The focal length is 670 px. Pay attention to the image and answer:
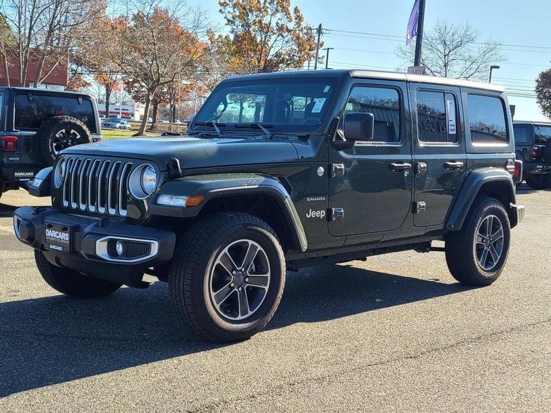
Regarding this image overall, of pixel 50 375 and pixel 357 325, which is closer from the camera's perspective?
pixel 50 375

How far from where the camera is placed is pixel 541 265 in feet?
25.7

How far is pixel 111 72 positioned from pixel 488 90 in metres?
28.4

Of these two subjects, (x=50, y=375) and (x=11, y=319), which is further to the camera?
(x=11, y=319)

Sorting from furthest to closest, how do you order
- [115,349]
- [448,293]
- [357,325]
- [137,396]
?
[448,293]
[357,325]
[115,349]
[137,396]

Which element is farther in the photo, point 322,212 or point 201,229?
point 322,212

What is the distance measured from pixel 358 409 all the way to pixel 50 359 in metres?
1.91

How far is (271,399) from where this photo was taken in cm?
359

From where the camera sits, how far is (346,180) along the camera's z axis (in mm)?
5234

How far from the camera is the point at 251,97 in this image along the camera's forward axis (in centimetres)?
582

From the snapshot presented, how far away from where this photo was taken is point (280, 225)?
4.91 m

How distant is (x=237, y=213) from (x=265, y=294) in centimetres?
62

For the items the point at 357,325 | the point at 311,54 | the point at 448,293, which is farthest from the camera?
the point at 311,54

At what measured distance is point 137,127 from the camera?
6191 centimetres

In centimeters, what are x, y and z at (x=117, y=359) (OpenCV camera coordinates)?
(-98, 95, 412)

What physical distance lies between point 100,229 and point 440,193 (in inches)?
126

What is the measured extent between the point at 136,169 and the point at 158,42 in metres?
28.9

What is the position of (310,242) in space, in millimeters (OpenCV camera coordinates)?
(269, 275, 5086)

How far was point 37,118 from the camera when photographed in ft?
34.6

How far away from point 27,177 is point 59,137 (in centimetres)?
80

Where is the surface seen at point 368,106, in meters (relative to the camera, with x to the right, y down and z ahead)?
(0.77, -0.83, 5.52)

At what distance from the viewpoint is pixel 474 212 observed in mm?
6406

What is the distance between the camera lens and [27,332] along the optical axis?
4.58m
